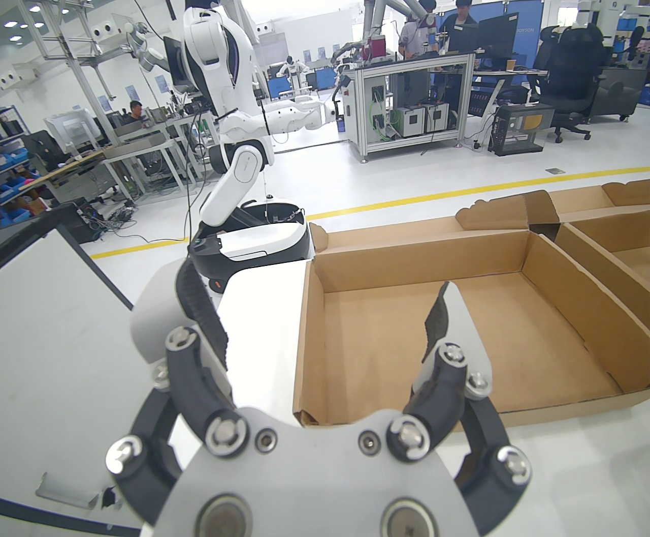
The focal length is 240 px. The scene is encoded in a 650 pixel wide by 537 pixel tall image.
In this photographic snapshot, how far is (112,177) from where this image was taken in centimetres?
309.2

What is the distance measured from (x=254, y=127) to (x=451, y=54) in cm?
262.5

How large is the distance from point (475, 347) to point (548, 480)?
21.4cm

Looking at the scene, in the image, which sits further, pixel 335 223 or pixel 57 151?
pixel 57 151

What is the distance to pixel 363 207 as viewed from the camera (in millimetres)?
2061

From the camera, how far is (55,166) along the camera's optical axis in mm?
2505

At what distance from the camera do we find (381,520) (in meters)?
0.044

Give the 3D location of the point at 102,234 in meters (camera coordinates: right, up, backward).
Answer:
(-2.370, 0.411, -2.574)

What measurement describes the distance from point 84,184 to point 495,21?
15.163 feet

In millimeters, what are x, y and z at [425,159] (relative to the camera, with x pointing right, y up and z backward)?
(1168, 1209, -2570)

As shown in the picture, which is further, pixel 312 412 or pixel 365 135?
pixel 365 135

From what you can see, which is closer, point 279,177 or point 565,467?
point 565,467

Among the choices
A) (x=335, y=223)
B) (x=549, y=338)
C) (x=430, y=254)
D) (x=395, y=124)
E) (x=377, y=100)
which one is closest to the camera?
(x=549, y=338)

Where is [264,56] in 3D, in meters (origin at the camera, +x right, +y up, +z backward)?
(-0.983, 4.022, -4.331)

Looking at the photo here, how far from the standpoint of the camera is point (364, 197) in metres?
2.187

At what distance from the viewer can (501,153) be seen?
2376 millimetres

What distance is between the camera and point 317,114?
0.948 m

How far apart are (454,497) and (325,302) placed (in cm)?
32.2

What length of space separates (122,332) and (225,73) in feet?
3.111

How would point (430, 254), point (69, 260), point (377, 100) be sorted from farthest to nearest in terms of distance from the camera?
1. point (377, 100)
2. point (69, 260)
3. point (430, 254)

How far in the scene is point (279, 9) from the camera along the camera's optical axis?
3.895m

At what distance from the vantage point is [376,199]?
2.126 m

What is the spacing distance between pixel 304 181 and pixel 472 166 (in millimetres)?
1676
